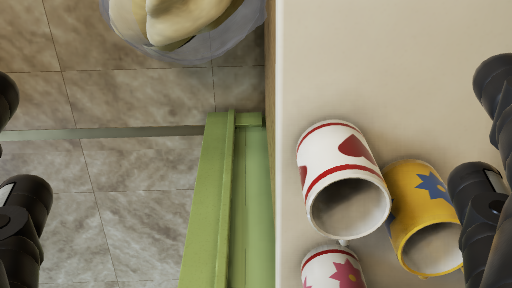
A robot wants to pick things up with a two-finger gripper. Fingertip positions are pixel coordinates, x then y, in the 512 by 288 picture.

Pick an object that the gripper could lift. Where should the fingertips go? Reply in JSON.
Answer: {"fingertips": [[294, 200], [391, 172]]}

